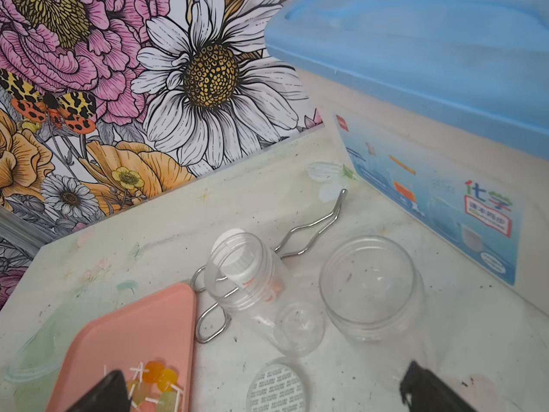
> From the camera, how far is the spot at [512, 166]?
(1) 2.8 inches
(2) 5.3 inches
2
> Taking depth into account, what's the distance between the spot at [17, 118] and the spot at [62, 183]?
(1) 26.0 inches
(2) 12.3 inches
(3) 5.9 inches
3
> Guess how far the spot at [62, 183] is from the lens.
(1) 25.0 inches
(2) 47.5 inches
1
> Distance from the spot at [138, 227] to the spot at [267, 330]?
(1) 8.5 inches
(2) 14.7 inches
2
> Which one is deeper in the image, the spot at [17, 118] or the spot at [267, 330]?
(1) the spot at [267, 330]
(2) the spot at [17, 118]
2
